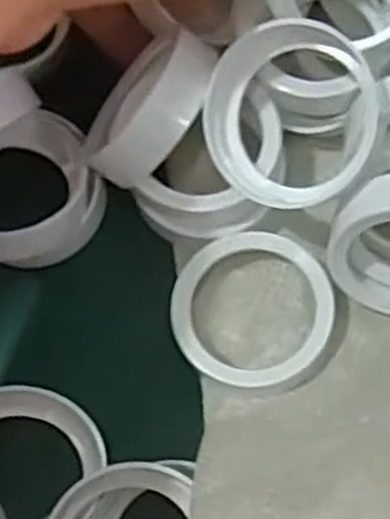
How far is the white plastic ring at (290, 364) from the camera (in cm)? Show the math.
Opposite edges: (170, 312), (337, 312)
True size ≈ 5.6 cm
Size in the image = 337 - 170 = 167 px
Focal length ≈ 840 px
Depth = focal length * true size / size in the image = 840 * 5.6 / 167 = 28.2 cm
